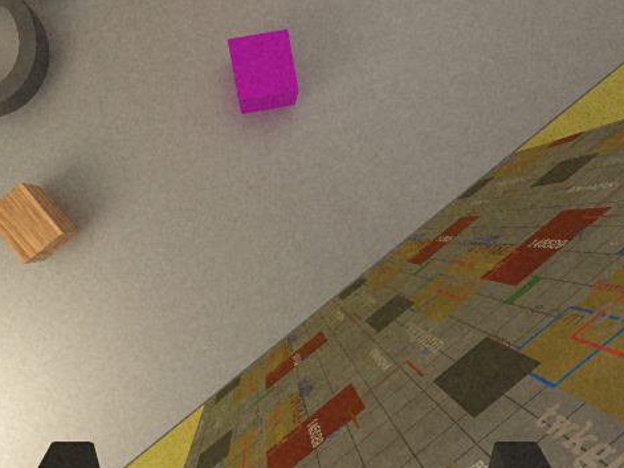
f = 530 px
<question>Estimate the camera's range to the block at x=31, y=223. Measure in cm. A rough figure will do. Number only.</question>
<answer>37</answer>
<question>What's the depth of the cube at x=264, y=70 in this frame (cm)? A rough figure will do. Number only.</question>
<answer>37</answer>
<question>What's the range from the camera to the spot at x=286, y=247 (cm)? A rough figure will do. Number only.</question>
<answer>42</answer>
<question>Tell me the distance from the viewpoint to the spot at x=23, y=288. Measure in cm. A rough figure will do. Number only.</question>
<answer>40</answer>
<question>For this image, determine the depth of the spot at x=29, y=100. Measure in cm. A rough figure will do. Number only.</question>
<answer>40</answer>
